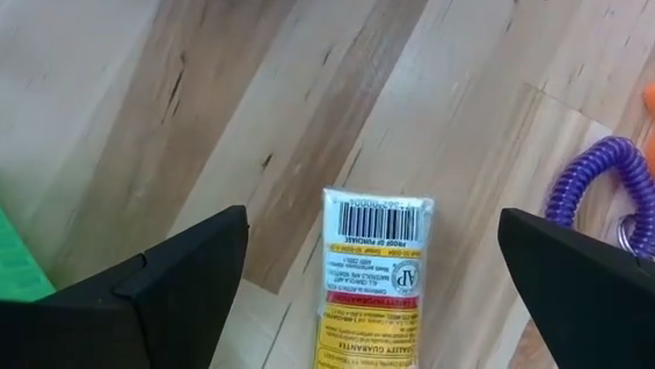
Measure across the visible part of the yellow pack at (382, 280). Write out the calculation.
Physical size ≈ 3.1 cm
Edges: (324, 278), (422, 283)
Size in the image = √((422 - 324)² + (283 - 278)²) = 98 px
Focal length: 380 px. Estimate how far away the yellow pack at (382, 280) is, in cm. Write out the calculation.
Depth = focal length × physical size / size in the image = 380 × 3.1 / 98 = 12.0 cm
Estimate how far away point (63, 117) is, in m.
0.132
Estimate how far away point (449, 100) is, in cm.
14.1
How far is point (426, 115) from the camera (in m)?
0.140
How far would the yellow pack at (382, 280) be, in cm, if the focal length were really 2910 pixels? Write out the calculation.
Depth = focal length × physical size / size in the image = 2910 × 3.1 / 98 = 92.1 cm
